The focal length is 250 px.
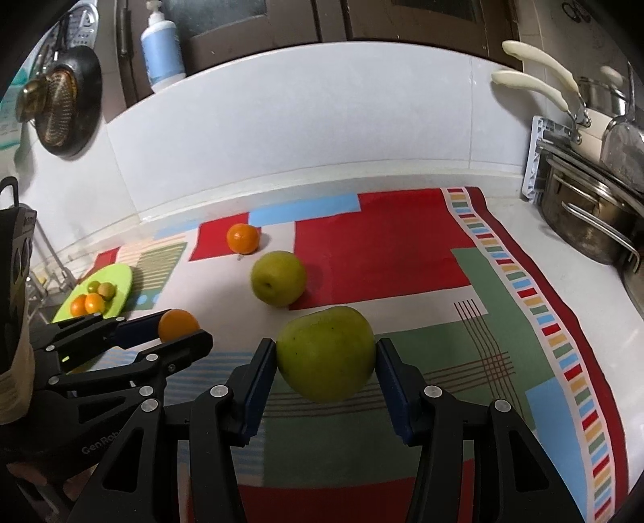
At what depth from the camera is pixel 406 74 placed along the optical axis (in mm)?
245

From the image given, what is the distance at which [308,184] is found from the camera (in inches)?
13.44

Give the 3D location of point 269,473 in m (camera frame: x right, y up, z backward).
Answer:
(-0.036, -0.125, -0.117)

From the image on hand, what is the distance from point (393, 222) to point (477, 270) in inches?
4.80

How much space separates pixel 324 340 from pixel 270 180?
0.310m

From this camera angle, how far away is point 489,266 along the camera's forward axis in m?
0.228

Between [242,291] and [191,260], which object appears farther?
[191,260]

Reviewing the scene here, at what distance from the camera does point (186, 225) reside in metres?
0.362

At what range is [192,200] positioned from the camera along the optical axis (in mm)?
356

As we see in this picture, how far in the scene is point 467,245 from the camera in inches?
10.18

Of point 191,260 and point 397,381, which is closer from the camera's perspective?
point 397,381

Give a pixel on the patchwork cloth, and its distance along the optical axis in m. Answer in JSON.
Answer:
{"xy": [382, 246], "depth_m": 0.273}

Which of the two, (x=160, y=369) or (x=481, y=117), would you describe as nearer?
(x=160, y=369)

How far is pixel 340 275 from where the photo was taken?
0.247 meters

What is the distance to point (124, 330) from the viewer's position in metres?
0.124

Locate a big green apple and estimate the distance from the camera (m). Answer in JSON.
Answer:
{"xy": [326, 353], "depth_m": 0.100}

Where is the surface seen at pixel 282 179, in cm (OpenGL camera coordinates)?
(-6.5, 14.5, -34.6)

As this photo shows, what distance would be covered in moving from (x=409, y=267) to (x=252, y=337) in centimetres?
16.5

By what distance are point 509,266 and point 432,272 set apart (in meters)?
0.100
